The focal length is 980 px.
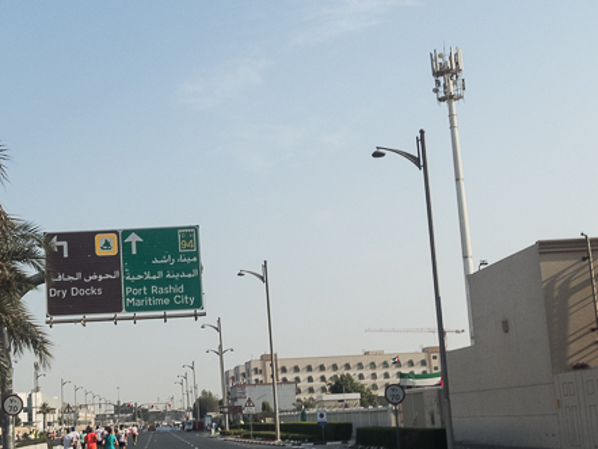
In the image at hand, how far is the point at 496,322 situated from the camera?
43.8 meters

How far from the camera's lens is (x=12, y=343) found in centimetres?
3017

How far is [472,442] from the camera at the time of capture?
46346 millimetres

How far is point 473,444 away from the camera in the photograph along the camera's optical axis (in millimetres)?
45547

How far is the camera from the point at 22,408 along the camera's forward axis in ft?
104

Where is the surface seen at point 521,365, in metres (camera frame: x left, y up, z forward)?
(-8.87, -5.75, 41.23)

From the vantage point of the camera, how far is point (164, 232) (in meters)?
33.3

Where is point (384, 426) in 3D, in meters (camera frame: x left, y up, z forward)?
(-4.20, -10.17, 49.92)

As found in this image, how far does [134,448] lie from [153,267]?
132 ft

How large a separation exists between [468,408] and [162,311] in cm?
2042

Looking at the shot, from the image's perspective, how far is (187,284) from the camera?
3326 centimetres

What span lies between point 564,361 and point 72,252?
18886 mm

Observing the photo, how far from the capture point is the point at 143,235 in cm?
3317

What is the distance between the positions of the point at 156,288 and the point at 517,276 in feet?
52.8

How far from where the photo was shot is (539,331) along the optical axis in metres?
39.4

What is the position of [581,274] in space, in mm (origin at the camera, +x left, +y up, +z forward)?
(-10496, -1936, 38918)

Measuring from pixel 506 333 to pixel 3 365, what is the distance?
2191 centimetres
